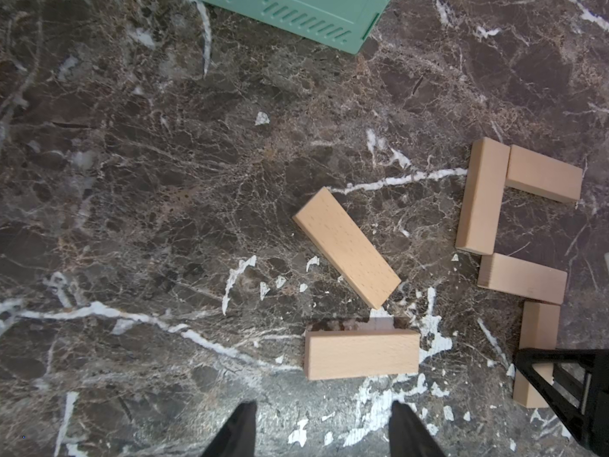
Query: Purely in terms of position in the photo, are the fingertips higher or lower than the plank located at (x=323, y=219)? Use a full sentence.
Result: The fingertips are lower in the photo.
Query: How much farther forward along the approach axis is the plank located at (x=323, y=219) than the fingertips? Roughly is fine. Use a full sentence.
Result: Counting only the direction the gripper points, the plank located at (x=323, y=219) is ahead of the jaw tips by 5 inches.
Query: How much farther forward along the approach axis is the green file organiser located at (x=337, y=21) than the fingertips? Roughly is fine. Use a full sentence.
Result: Counting only the direction the gripper points, the green file organiser located at (x=337, y=21) is ahead of the jaw tips by 7 inches.
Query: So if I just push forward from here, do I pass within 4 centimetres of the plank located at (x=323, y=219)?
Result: Yep.
